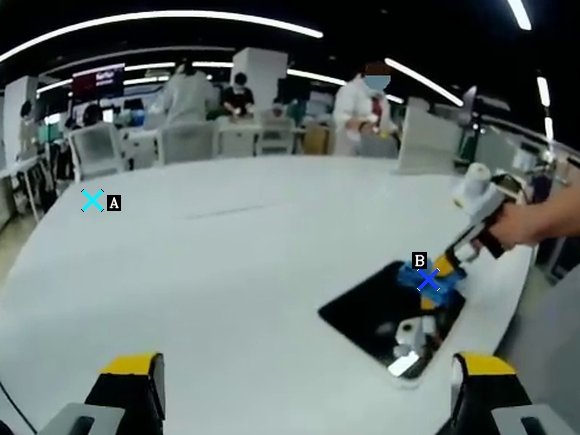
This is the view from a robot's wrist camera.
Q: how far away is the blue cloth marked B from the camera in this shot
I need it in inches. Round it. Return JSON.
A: {"estimate_in": 15}
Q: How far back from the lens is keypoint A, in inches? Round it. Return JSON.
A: {"estimate_in": 26}
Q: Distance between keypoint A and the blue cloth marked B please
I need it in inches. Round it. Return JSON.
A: {"estimate_in": 38}
